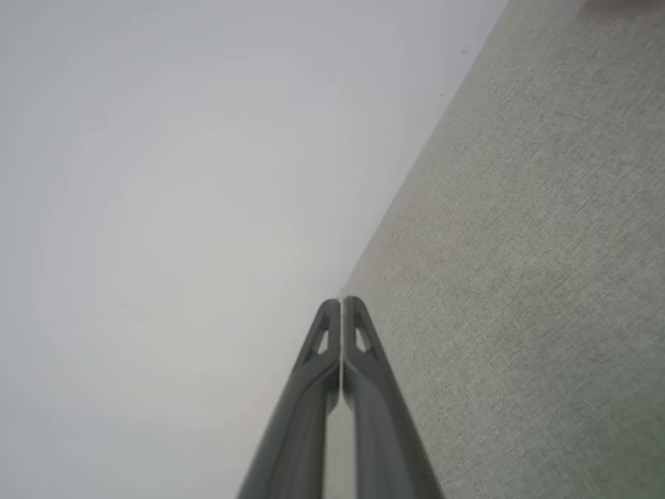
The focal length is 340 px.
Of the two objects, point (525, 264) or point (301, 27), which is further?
point (301, 27)

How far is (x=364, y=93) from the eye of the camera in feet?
1.669

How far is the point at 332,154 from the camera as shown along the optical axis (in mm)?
545

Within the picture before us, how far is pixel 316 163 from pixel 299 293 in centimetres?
24.5

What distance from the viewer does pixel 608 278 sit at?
0.140m

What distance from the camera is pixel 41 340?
1.985 ft

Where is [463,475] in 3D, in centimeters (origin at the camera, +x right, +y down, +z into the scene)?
(6.9, 11.9, 17.7)

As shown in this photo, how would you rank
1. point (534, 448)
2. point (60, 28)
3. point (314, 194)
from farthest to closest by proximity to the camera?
point (314, 194) → point (60, 28) → point (534, 448)

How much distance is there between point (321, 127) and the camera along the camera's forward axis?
1.714 feet

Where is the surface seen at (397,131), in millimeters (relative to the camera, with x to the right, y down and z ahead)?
(103, -186, 538)

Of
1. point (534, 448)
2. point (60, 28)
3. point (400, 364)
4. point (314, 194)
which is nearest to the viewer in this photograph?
point (534, 448)

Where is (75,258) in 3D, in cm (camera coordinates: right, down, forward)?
(-41.6, 1.5, 54.5)

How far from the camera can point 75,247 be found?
53.6 centimetres

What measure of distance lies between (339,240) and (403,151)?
0.188m

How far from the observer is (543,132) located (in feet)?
0.658

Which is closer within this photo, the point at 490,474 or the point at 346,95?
the point at 490,474

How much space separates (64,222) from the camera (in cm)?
51.6

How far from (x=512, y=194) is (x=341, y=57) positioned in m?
0.378

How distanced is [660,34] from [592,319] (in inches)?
5.42

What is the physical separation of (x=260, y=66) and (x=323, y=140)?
135 millimetres

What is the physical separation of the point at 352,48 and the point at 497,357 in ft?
1.509

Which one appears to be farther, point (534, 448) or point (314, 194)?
point (314, 194)

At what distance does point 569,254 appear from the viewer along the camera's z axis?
0.523 ft
